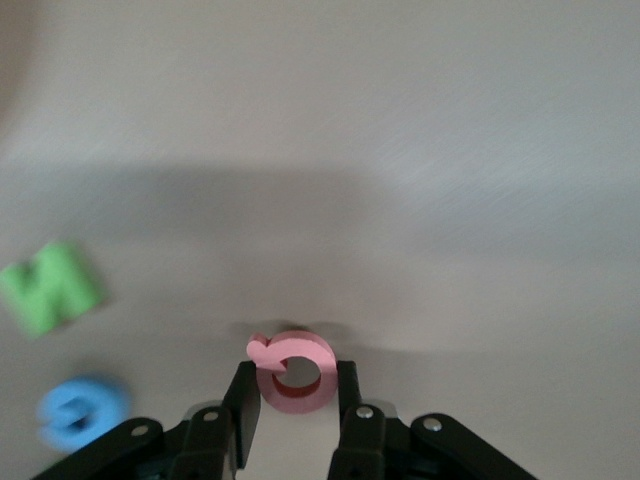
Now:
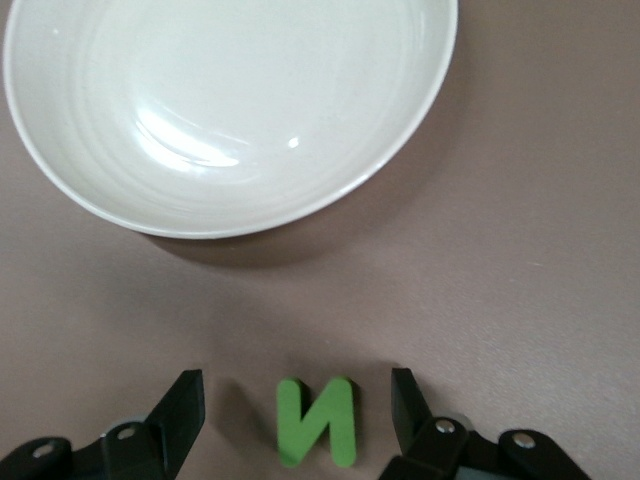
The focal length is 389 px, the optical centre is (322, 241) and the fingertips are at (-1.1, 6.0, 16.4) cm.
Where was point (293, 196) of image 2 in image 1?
out of view
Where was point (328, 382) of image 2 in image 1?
[43, 251]
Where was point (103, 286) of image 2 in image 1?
out of view
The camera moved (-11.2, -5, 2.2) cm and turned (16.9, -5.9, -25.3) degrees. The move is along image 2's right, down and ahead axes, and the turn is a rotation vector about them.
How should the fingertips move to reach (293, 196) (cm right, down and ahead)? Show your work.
Same point in image 1: out of view, so can't triangulate
Estimated depth ≈ 15.7 cm
Right of the camera = (x − centre x) × depth / focal length = (293 − 322) × 15.7 / 389 = -1.2 cm
Down from the camera = (y − centre y) × depth / focal length = (196 − 241) × 15.7 / 389 = -1.8 cm
Offset = (right, down, depth) − fingertips = (-1.2, -1.8, 15.7) − (-1.1, 6.0, 16.4) = (-0.1, -7.8, -0.7) cm
Between the fingers? no
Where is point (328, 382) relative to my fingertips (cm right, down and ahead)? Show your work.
Same point in image 1: (43, 251)
Lens distortion: small
With the camera's turn undone = (43, 251) rotated by (-16.9, 5.9, 25.3) degrees = (94, 254)
Shift in x = 94 − 328 = -234 px
Pixels from centre = 94 − 322 = -228 px
Depth = (focal length × move right − pixels from centre × move ahead) / shift = (389 × (-11.2) − (-228) × 2.2) / (-234) = (-4356.8 − (-501.6)) / (-234) = -3855.2 / (-234) = 16.5 cm
Right of the camera = (x − centre x) × depth / focal length = (328 − 322) × 16.5 / 389 = 0.3 cm
Down from the camera = (y − centre y) × depth / focal length = (382 − 241) × 16.5 / 389 = 6.0 cm
Offset = (right, down, depth) − fingertips = (0.3, 6.0, 16.5) − (-1.1, 6.0, 16.4) = (1.4, 0.0, 0.1) cm
Between the fingers? yes
